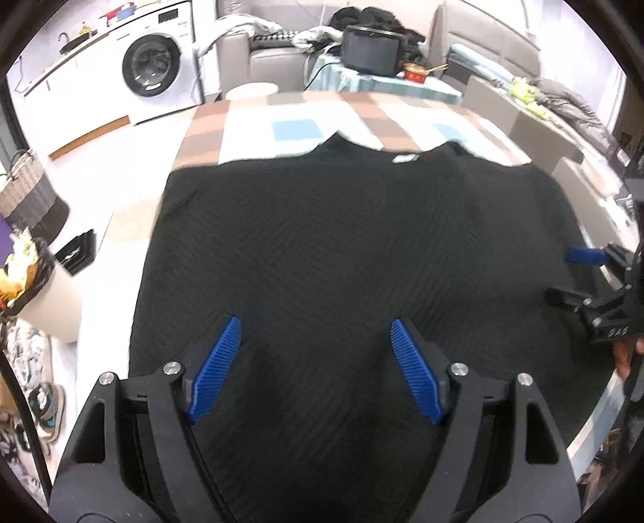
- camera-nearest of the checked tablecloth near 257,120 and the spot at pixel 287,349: the spot at pixel 287,349
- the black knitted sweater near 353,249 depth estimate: 16 cm
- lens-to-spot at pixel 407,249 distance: 17 cm
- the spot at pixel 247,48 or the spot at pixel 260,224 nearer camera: the spot at pixel 260,224
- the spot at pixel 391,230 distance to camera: 18 cm
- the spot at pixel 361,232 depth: 17 cm
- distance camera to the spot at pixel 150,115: 130 cm
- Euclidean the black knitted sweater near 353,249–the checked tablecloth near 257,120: 26 cm
